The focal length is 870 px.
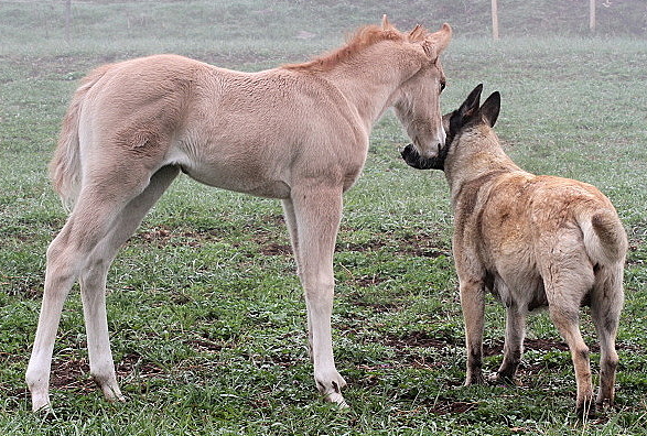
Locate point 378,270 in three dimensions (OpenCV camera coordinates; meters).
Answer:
(0.49, 0.46, 7.73)

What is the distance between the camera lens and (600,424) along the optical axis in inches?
175

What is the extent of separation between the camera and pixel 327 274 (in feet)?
16.6

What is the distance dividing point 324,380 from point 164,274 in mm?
2918

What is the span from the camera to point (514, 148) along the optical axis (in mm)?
14334

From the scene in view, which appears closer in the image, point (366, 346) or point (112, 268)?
point (366, 346)

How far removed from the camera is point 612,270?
14.7 feet

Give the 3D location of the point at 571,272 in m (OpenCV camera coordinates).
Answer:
(1.26, 0.28, 4.46)

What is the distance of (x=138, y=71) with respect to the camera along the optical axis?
4743 millimetres

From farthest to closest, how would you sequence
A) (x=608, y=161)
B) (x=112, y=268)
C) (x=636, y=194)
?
1. (x=608, y=161)
2. (x=636, y=194)
3. (x=112, y=268)

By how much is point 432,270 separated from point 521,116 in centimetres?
1012

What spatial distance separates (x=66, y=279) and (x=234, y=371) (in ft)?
4.27

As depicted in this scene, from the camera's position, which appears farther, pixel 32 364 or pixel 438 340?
pixel 438 340

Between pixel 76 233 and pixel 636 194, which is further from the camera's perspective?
pixel 636 194

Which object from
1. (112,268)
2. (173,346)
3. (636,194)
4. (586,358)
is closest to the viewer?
(586,358)

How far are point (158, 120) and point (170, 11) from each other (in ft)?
96.9

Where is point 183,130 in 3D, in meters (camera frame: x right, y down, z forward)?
(-0.76, -0.48, 4.74)

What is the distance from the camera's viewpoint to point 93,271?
495cm

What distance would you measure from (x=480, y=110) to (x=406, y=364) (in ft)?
5.78

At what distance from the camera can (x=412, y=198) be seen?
10598mm

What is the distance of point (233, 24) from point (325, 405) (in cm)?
2800

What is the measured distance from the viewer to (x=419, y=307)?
6757mm

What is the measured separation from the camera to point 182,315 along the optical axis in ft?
21.1
